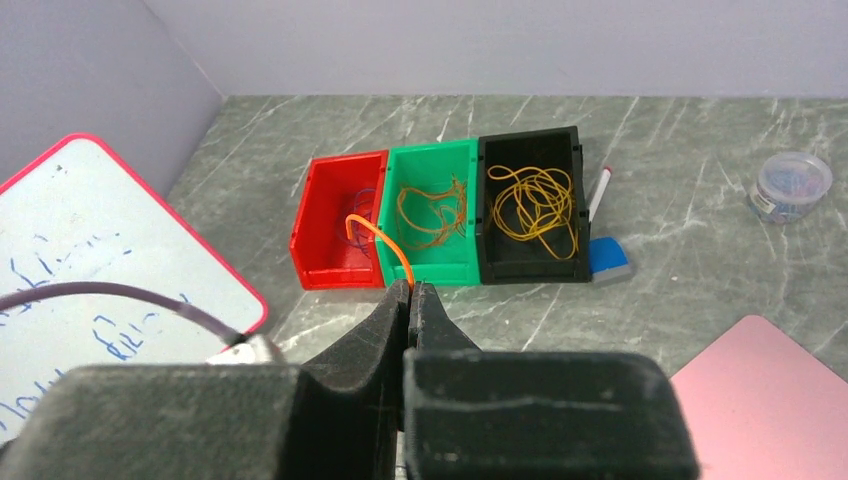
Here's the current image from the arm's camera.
larger camera distance the marker at pixel (608, 170) or the blue eraser:
The marker.
the blue eraser width (real):
4.1 cm.
